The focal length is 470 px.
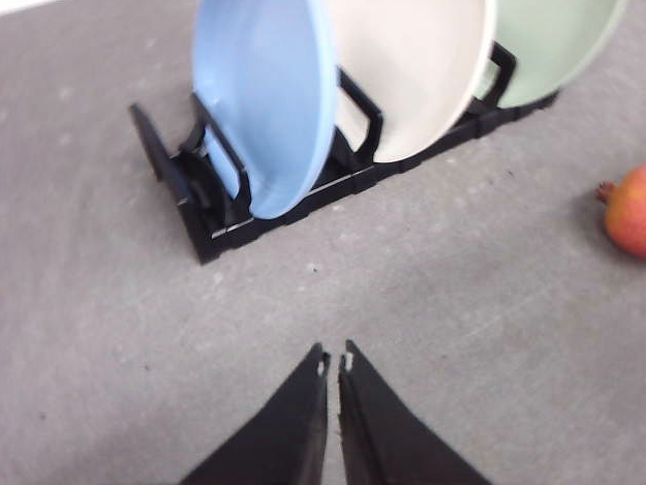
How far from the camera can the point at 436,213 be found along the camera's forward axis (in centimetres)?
42.5

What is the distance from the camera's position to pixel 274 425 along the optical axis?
0.278 ft

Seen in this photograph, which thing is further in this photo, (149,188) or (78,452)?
(149,188)

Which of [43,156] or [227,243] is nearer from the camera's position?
[227,243]

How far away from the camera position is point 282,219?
412mm

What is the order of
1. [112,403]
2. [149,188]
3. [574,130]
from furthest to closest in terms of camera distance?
1. [574,130]
2. [149,188]
3. [112,403]

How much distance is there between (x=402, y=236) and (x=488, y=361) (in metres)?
0.125

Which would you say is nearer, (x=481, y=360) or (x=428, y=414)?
(x=428, y=414)

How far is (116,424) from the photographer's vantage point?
325 millimetres

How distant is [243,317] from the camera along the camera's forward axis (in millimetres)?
369

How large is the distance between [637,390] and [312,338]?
9.35 inches

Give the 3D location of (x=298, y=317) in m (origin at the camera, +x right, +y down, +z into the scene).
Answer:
(-0.019, 0.059, 0.369)

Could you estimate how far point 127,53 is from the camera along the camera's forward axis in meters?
0.563

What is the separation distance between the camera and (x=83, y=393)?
1.105ft

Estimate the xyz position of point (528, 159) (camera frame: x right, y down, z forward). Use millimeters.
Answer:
(203, -82, 461)

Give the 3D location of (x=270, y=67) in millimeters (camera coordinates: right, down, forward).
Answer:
(-42, -140, 378)

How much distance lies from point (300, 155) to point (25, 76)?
1.260ft

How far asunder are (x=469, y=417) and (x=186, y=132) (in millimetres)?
373

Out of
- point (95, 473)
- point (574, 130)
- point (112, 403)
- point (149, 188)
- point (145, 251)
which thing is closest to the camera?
point (95, 473)

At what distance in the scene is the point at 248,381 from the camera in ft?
1.119

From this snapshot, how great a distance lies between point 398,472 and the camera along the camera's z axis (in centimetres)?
7.1

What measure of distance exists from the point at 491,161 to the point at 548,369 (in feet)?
0.688

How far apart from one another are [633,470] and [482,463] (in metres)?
0.100
